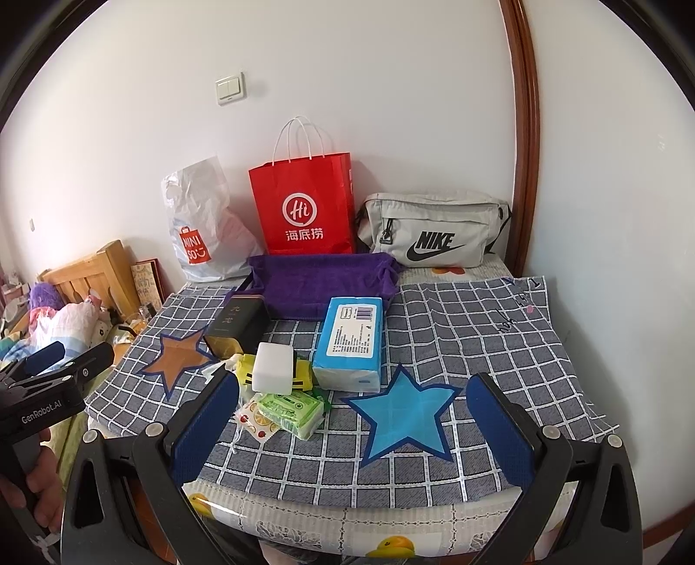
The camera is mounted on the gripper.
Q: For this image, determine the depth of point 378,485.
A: 9.8 inches.
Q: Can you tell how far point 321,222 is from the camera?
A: 24.5 inches.
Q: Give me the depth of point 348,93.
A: 21.3 inches.
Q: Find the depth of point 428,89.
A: 20.5 inches.
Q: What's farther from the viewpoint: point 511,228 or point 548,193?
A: Point 511,228.
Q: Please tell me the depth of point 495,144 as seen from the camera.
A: 22.9 inches.
